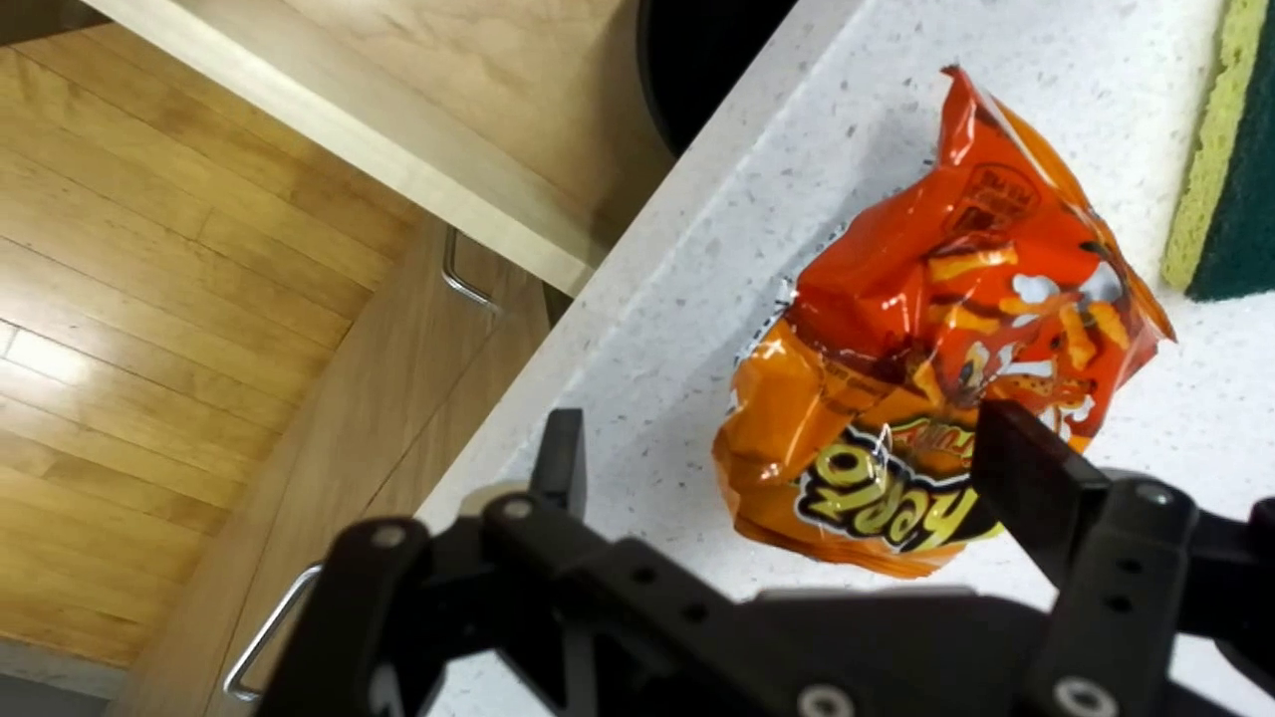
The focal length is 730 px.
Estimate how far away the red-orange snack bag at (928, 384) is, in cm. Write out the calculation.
Actual span ≈ 11.0 cm
Endpoints: (808, 553), (1075, 180)
Apparent span = √((1075 - 808)² + (553 - 180)²) = 459 px
Depth = focal length · actual span / apparent span = 730 · 11.0 / 459 = 17.5 cm
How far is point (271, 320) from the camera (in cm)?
103.6
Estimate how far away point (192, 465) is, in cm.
113.6
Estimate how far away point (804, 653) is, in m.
0.08
